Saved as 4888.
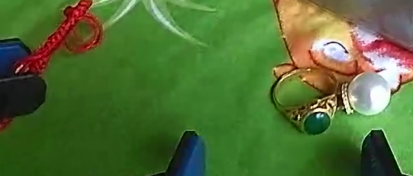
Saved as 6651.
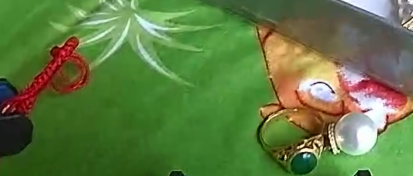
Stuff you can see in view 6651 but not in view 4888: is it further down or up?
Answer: up
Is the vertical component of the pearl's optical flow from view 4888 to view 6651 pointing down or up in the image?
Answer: down
